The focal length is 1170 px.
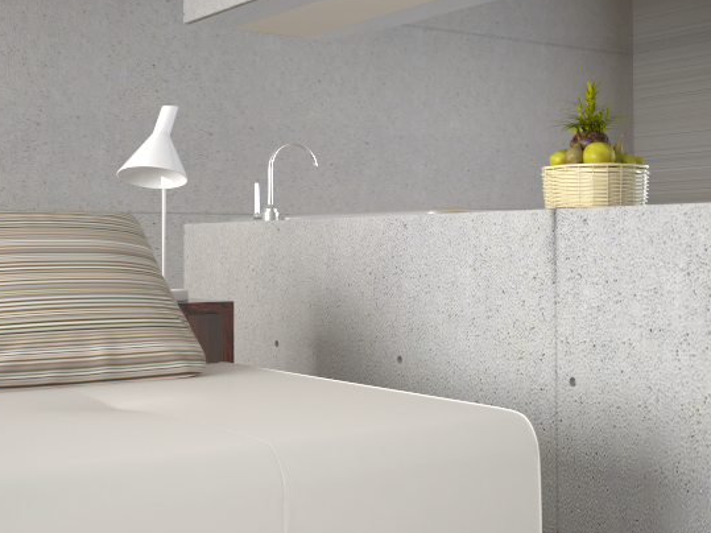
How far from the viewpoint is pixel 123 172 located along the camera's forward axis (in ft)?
13.4

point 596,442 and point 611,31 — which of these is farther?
point 611,31

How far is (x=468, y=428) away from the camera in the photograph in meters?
2.57

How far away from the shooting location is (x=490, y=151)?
7.79m

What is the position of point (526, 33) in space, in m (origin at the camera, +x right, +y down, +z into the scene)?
(1.18, -1.61, 7.96)

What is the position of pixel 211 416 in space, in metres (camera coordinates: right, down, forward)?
(-0.33, 0.34, 2.67)

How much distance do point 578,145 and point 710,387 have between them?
3.57ft

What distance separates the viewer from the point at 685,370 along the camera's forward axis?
3082mm

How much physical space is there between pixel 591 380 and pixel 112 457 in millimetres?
1645

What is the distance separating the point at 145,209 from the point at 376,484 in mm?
4253

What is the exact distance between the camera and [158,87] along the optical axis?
6.43 metres

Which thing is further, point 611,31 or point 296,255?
point 611,31

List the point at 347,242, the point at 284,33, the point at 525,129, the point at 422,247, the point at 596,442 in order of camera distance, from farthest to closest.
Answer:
the point at 525,129, the point at 284,33, the point at 347,242, the point at 422,247, the point at 596,442

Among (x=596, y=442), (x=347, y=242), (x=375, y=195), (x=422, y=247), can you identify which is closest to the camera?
(x=596, y=442)

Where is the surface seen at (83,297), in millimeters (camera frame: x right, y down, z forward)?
(-772, 87, 3341)

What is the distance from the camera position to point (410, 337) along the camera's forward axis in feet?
13.4

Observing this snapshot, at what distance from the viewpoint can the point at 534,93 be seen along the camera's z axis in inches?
315

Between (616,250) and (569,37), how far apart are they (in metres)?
5.23

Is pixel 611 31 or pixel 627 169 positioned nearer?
pixel 627 169

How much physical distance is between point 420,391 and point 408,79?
3.73 m

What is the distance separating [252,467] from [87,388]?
1.11 meters

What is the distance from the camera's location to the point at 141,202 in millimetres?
6385

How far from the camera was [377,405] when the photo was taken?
2816mm
